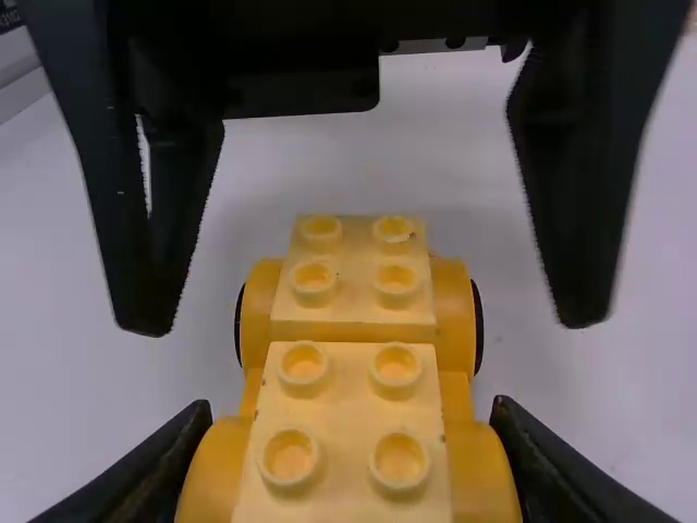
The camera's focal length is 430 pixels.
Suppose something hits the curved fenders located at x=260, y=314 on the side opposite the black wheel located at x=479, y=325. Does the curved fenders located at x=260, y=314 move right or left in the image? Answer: right
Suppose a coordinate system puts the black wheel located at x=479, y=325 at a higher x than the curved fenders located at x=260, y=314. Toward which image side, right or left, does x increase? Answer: right
